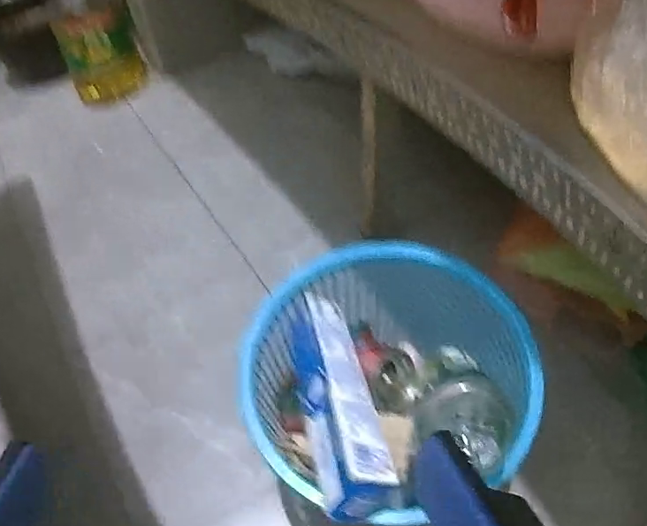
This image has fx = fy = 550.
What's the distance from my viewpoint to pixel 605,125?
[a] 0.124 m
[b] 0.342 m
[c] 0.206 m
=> [b] 0.342 m
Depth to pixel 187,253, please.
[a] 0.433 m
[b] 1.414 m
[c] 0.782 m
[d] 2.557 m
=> [c] 0.782 m
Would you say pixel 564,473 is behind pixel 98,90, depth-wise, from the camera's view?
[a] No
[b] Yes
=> [a] No
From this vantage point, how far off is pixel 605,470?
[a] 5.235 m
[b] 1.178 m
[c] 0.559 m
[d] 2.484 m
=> [c] 0.559 m
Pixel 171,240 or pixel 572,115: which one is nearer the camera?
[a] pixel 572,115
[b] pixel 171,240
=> [a] pixel 572,115
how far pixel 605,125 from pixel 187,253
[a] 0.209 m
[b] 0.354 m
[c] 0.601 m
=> [c] 0.601 m
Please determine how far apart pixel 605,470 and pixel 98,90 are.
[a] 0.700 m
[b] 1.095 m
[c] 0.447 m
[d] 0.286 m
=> [b] 1.095 m
